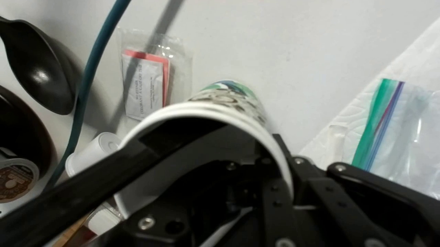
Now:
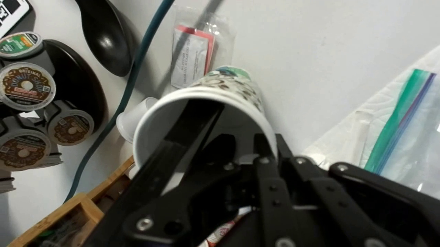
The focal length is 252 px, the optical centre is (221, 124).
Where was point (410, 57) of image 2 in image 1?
[377, 66]
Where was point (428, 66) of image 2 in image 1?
[395, 74]
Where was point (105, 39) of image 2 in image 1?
[39, 72]
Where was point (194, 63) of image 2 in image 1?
[149, 90]
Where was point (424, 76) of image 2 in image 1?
[393, 85]
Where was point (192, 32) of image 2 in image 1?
[143, 56]
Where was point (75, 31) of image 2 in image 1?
[2, 65]
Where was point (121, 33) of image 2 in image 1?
[58, 64]
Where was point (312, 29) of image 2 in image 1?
[274, 44]
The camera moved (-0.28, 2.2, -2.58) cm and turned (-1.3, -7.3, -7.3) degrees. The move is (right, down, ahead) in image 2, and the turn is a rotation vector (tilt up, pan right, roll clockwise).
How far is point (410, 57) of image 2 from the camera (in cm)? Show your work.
Match in image 1: (377, 66)
Lens distortion: small
Without the rotation = (377, 66) rotated by (1.3, 7.3, 7.3) degrees = (434, 79)
Shift in x = 434 - 410 = 24 px
Pixels from centre = 434 - 221 = 213 px
Depth = (focal length × move right - pixels from centre × move ahead) / shift = (252 × (-0.28) - 213 × (-2.58)) / 24 = (-70.56 - (-549.54)) / 24 = 478.98 / 24 = 20.0 cm
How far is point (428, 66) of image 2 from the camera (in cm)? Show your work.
Match in image 1: (395, 74)
Lens distortion: small
Without the rotation = (395, 74) rotated by (1.3, 7.3, 7.3) degrees = (454, 90)
Shift in x = 454 - 428 = 26 px
Pixels from centre = 454 - 221 = 233 px
Depth = (focal length × move right - pixels from centre × move ahead) / shift = (252 × (-0.28) - 233 × (-2.58)) / 26 = (-70.56 - (-601.14)) / 26 = 530.58 / 26 = 20.4 cm
